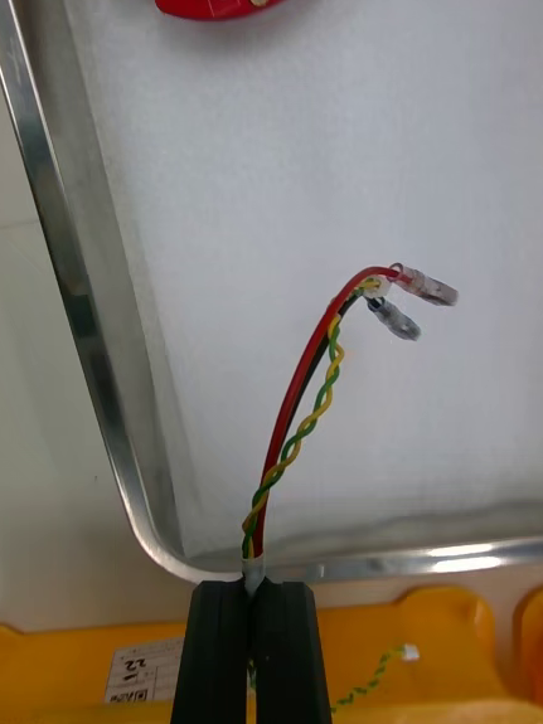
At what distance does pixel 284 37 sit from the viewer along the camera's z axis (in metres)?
0.17

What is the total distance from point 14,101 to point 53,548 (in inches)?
8.24

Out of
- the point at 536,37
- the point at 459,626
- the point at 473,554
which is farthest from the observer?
the point at 459,626

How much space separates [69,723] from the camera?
0.670 feet

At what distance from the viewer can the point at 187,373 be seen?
212 mm

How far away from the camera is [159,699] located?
220 mm

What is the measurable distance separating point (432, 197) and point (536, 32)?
0.06 meters

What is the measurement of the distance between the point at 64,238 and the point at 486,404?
0.583 feet

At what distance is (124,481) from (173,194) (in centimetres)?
11.7

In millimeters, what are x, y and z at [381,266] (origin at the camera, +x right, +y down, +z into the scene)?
(43, -37, 195)

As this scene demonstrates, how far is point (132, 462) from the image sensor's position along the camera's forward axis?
0.660 feet

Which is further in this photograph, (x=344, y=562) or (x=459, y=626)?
(x=459, y=626)

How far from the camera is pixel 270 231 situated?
0.634ft

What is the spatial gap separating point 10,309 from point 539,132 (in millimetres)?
224

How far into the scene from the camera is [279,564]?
214mm

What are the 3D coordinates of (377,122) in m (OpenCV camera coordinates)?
(0.038, -0.087, 0.180)

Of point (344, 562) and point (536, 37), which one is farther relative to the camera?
point (344, 562)

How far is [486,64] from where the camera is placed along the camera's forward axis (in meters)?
0.17

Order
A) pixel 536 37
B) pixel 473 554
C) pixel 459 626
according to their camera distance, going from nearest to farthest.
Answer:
pixel 536 37 < pixel 473 554 < pixel 459 626

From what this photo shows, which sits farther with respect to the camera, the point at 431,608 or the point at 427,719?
the point at 431,608

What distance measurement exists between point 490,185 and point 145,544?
7.79 inches

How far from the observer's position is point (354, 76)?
0.577 ft

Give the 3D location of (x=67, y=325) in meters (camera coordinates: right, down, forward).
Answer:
(-0.091, -0.016, 0.217)
